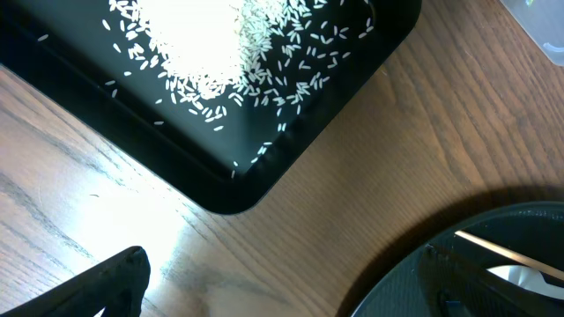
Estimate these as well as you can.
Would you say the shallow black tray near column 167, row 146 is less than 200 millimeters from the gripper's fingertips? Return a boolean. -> true
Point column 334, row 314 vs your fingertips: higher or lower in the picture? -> lower
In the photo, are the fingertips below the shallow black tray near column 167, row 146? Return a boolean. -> true
